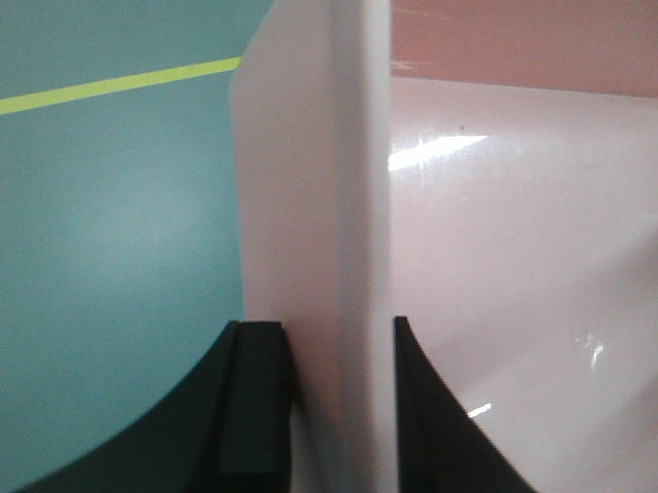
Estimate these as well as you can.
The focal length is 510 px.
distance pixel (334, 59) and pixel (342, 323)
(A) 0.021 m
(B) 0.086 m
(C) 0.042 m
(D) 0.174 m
C

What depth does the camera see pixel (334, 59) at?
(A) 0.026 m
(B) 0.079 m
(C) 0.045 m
B

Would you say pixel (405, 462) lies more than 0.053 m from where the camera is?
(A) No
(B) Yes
B

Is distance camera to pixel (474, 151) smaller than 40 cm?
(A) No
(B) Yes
B

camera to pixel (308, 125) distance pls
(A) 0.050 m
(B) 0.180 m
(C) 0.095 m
C

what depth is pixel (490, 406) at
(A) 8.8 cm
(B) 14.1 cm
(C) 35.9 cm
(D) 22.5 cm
D

